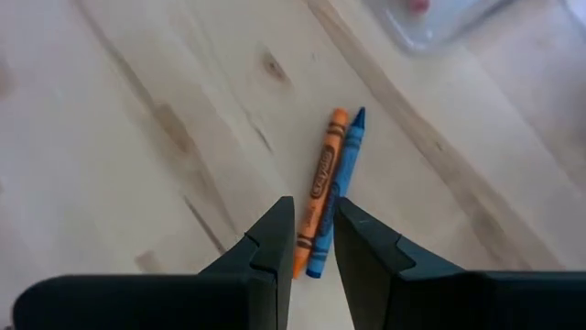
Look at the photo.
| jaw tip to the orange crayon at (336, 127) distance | 63 mm. |
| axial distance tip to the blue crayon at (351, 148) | 54 mm. |
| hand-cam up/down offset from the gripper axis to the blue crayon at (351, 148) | Up by 8 mm. |
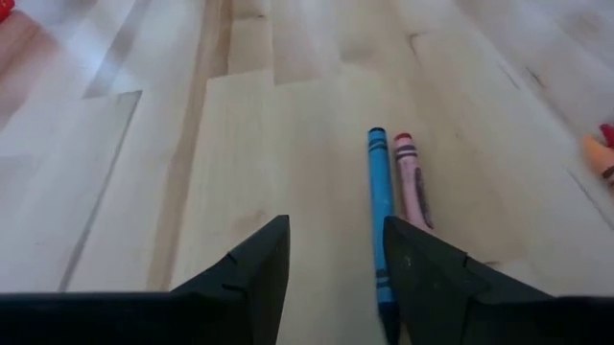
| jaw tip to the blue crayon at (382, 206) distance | 22 mm. |
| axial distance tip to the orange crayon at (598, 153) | 25 mm. |
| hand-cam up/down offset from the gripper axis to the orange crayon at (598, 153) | Up by 21 mm. |
